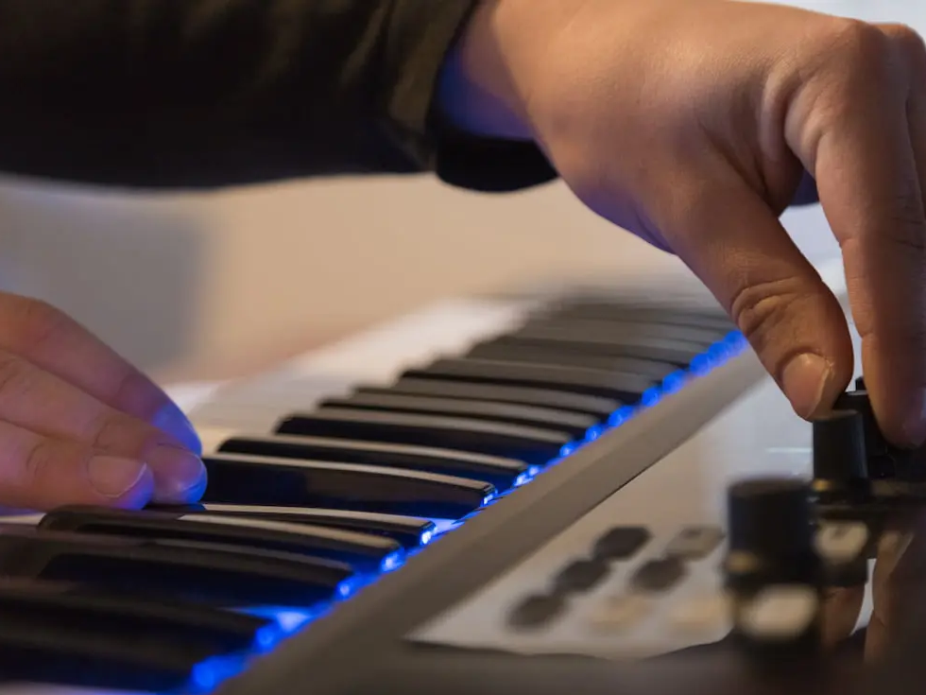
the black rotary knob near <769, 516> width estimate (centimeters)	1.5
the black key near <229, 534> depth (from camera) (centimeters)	40.3
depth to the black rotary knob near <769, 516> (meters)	0.373
